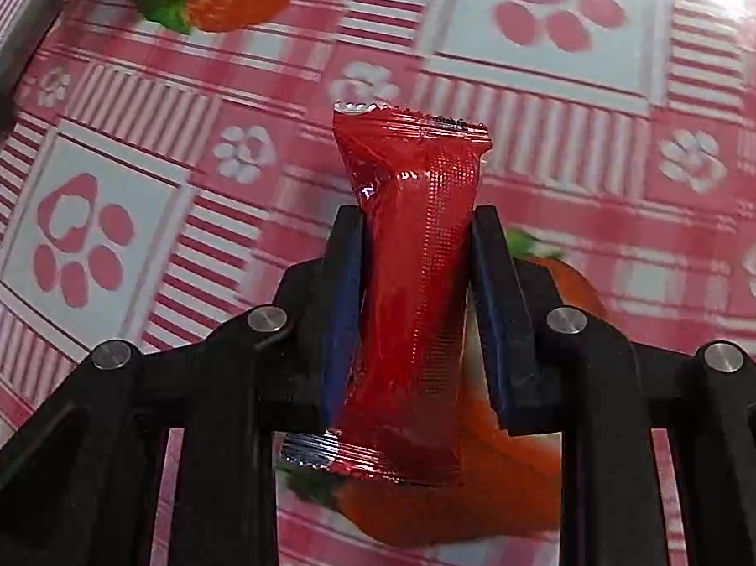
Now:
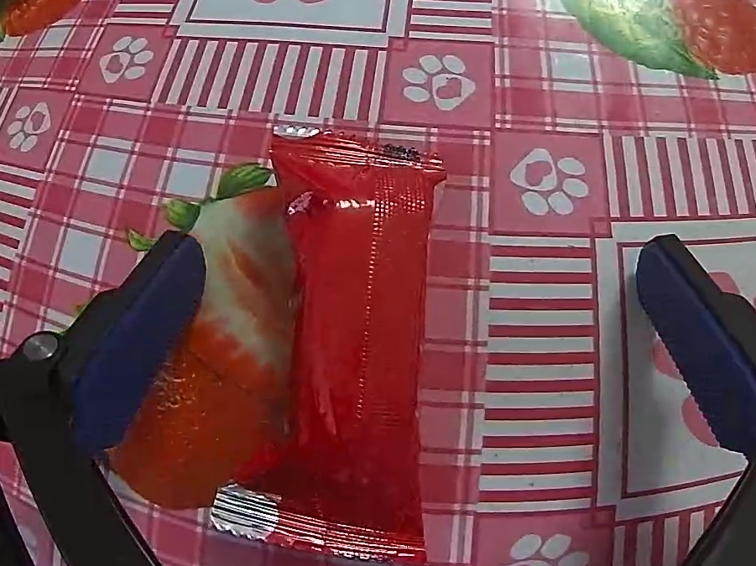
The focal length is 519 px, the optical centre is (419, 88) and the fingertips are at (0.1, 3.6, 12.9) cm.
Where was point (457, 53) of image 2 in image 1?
[709, 130]
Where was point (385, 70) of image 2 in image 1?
[646, 142]
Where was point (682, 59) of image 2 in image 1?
out of view
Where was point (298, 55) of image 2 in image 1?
[561, 114]
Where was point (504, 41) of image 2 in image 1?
[749, 123]
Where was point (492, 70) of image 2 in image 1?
[737, 153]
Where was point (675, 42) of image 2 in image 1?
out of view
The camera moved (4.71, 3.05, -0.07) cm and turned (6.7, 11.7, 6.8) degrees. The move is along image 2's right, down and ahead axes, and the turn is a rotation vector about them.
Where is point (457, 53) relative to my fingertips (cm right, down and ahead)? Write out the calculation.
Match in image 1: (709, 130)
Lens distortion: too large to triangulate
Depth by eye ≈ 14.7 cm
Right of the camera = (x − centre x) × depth ÷ focal length = (457 − 419) × 14.7 ÷ 519 = 1.1 cm
Down from the camera = (y − centre y) × depth ÷ focal length = (53 − 88) × 14.7 ÷ 519 = -1.0 cm
From the fingertips = (right, down, depth) − fingertips = (1.1, -1.0, 14.7) − (0.1, 3.6, 12.9) = (1.0, -4.6, 1.8) cm
If I closed now, would that point be between the fingertips? no
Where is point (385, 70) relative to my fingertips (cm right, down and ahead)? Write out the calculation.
Match in image 1: (646, 142)
Lens distortion: too large to triangulate
Depth by eye ≈ 14.3 cm
Right of the camera = (x − centre x) × depth ÷ focal length = (385 − 419) × 14.3 ÷ 519 = -0.9 cm
Down from the camera = (y − centre y) × depth ÷ focal length = (70 − 88) × 14.3 ÷ 519 = -0.5 cm
From the fingertips = (right, down, depth) − fingertips = (-0.9, -0.5, 14.3) − (0.1, 3.6, 12.9) = (-1.0, -4.1, 1.4) cm
If I closed now, would that point be between the fingertips? no
